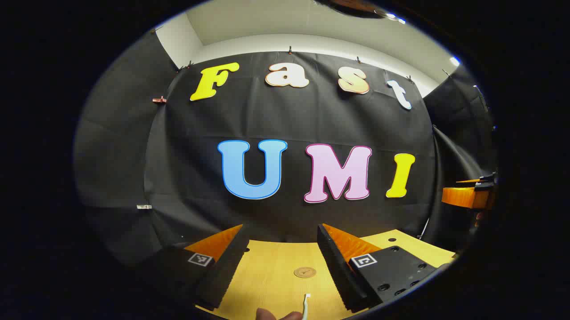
Which is further off, pixel (354,92) or pixel (339,265)? Format: JSON
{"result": "pixel (354,92)"}
Let me know whether pixel (383,190) is farther from the camera than 100 centimeters. Format: JSON
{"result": false}
What's the range from the camera to pixel (368,83)? Give it in centimeters. Roughly is fine. Format: JSON
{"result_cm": 66}
What's the spatial distance between pixel (370,90) and pixel (354,92)? Give it in centimeters. Roughly is fine. Format: JSON
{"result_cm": 14}
How far does pixel (207,109) lie from the point of view of this shot? Give it in centimeters. Roughly is fine. Format: JSON
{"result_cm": 65}
In this picture, how far from the camera is pixel (312,63)? Give it in centimeters. Roughly is fine. Format: JSON
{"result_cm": 68}
camera to pixel (370,90) distance pls
Give it in centimeters. Roughly is fine. Format: JSON
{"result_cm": 65}
